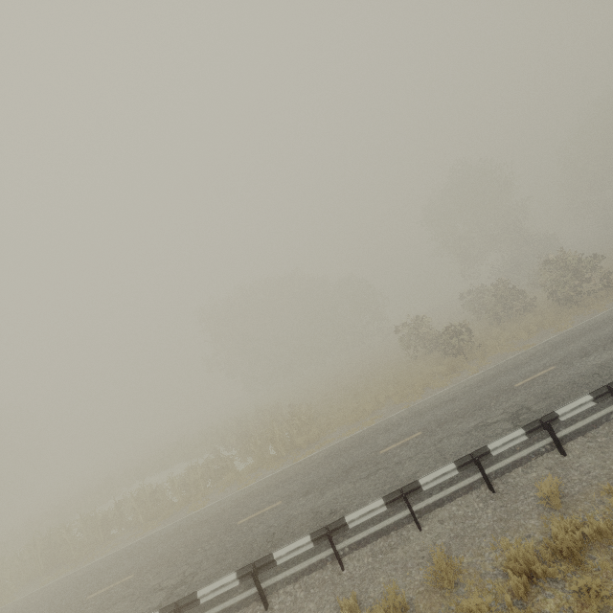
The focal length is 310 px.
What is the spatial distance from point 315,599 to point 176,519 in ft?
37.7

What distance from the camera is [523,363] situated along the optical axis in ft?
45.3

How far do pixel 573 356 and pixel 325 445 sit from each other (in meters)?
11.5

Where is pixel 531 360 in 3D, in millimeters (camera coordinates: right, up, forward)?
(10059, -2424, 13727)

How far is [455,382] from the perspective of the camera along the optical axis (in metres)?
16.2

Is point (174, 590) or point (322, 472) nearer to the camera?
point (174, 590)

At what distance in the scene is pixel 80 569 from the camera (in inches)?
557

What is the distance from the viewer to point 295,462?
15172 mm

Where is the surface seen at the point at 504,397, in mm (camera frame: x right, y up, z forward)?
(7325, -3388, 11352)

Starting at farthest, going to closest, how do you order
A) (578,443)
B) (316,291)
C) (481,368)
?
(316,291) > (481,368) > (578,443)

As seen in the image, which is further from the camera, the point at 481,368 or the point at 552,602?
the point at 481,368

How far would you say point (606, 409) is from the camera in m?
8.30

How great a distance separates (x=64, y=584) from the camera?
13.2 m

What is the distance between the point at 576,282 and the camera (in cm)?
1909

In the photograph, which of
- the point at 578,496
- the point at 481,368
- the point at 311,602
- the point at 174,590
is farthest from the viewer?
the point at 481,368

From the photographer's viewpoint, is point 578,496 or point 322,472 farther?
point 322,472

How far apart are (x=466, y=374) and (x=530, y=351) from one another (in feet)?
10.3

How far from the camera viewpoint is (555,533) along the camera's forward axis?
215 inches

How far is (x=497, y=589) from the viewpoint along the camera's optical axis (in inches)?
204
